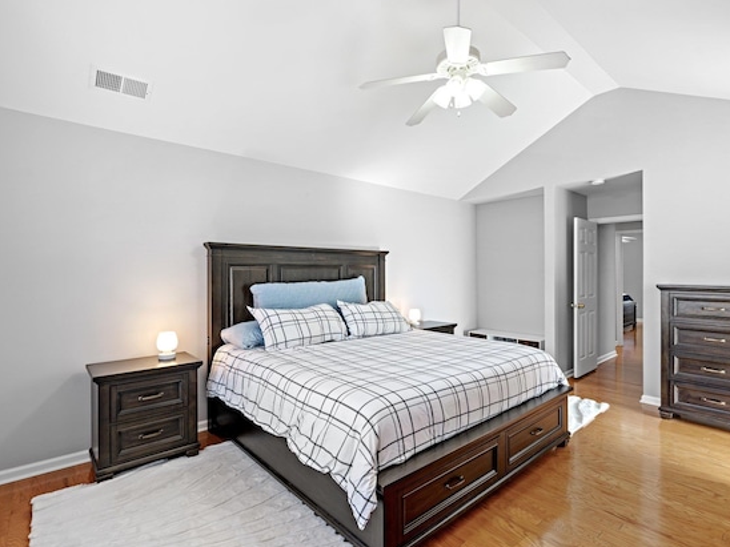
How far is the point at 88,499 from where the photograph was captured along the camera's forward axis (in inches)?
95.0

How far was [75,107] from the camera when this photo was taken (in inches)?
111

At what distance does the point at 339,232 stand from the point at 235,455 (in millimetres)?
2408

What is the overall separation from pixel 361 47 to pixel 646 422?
12.9 ft

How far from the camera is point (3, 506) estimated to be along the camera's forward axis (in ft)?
7.90

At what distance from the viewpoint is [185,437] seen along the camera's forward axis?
9.60ft

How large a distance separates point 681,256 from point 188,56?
4.44 metres

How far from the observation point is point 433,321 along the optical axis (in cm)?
524

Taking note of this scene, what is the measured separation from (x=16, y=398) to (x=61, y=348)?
382 millimetres

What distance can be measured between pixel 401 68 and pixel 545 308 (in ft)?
10.8

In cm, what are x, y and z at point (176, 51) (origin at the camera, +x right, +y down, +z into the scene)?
(-121, -144, 264)

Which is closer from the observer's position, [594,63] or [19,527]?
[19,527]

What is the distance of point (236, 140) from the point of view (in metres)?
3.51

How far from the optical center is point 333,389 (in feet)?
6.99

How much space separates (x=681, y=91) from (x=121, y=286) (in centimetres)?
492

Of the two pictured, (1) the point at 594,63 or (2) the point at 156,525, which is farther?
(1) the point at 594,63

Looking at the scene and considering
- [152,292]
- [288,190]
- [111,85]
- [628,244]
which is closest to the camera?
[111,85]

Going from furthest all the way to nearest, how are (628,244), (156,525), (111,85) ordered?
(628,244) → (111,85) → (156,525)

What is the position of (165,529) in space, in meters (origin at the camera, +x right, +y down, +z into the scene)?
(-1.03, 1.33, 2.13)

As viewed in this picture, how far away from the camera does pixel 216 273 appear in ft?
11.4

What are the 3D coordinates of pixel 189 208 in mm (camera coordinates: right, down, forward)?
(-1462, -549, 3416)

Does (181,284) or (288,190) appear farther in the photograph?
(288,190)

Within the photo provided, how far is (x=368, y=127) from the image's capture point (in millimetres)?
3790
